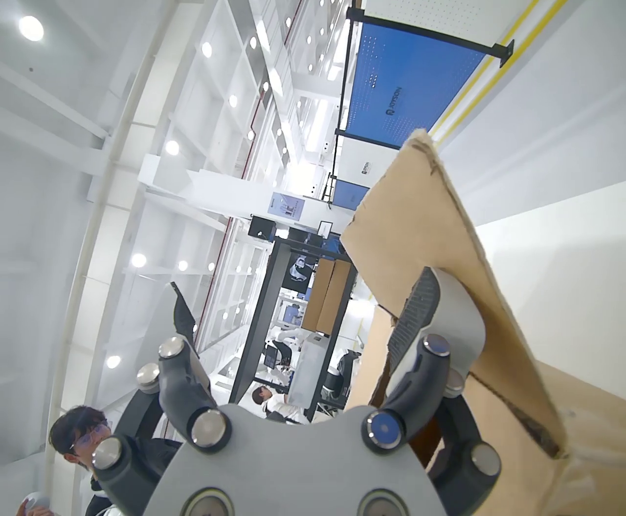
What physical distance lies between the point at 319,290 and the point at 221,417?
86.3cm

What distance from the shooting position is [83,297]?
3284mm

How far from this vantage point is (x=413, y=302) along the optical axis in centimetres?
9.3

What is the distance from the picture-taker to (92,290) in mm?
3303

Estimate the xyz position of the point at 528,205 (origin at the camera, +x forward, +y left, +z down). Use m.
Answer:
(1.087, -1.046, -0.239)

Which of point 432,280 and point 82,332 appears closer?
point 432,280

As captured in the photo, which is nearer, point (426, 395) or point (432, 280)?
point (426, 395)

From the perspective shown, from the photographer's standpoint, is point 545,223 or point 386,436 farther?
point 545,223

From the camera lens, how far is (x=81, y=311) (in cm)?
325.5

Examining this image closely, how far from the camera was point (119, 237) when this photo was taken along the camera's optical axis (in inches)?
135.56

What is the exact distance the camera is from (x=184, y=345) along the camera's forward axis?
0.258 feet

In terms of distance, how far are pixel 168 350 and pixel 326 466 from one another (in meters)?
0.058

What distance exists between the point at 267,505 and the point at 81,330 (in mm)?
4670

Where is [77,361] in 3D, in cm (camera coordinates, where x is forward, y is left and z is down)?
(316.4, 332.2, 151.2)

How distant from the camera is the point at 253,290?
20.728 feet

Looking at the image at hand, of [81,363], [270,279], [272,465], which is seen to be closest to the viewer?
[272,465]

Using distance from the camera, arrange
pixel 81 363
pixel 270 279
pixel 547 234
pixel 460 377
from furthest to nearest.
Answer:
pixel 81 363, pixel 270 279, pixel 547 234, pixel 460 377

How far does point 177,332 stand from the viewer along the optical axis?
0.088 metres

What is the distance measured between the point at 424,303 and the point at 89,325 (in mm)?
4593

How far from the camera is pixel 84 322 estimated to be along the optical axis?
3234 mm

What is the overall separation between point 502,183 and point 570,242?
4.589 ft

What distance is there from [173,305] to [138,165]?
454.6cm

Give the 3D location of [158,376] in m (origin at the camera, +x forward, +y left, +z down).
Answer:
(0.074, 0.049, 0.039)
